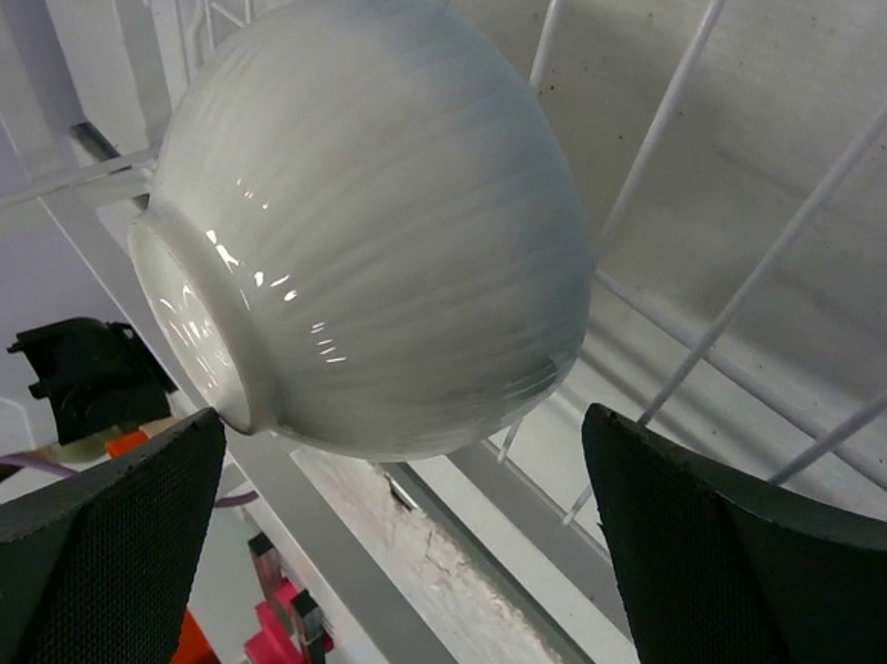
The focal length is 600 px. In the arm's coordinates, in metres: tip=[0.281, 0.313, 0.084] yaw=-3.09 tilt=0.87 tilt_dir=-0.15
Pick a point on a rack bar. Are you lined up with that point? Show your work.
Rack bar: at (675, 92)
Going straight down, the gripper lands at: (591, 284)
Gap right in the image ≈ 0.012 m
Gap up in the image ≈ 0.063 m
Image right, in the arm's axes = (cos(yaw), sin(yaw)) = (cos(-3.09), sin(-3.09)) = (-0.999, -0.052)
Image up, in the arm's axes = (-sin(yaw), cos(yaw)) = (0.052, -0.999)
Move = gap right × image right + gap up × image up = 0.012 × (-0.999, -0.052) + 0.063 × (0.052, -0.999) = (-0.009, -0.064) m
New position = tip + move = (0.281, 0.313) + (-0.009, -0.064) = (0.272, 0.249) m
Distance to move = √((-0.009)² + (-0.064)²) = 0.065 m
Lined up (within 0.02 m)? 0.065 ≥ 0.02, so no
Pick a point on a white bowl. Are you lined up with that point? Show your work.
White bowl: at (359, 244)
Going straight down, the gripper lands at: (591, 284)
Gap right in the image ≈ 0.003 m
Gap up in the image ≈ 0.053 m
Image right, in the arm's axes = (cos(yaw), sin(yaw)) = (cos(-3.09), sin(-3.09)) = (-0.999, -0.052)
Image up, in the arm's axes = (-sin(yaw), cos(yaw)) = (0.052, -0.999)
Move = gap right × image right + gap up × image up = 0.003 × (-0.999, -0.052) + 0.053 × (0.052, -0.999) = (0.000, -0.053) m
New position = tip + move = (0.281, 0.313) + (0.000, -0.053) = (0.281, 0.260) m
Distance to move = √(0.000² + (-0.053)²) = 0.053 m
Lined up (within 0.02 m)? 0.053 ≥ 0.02, so no
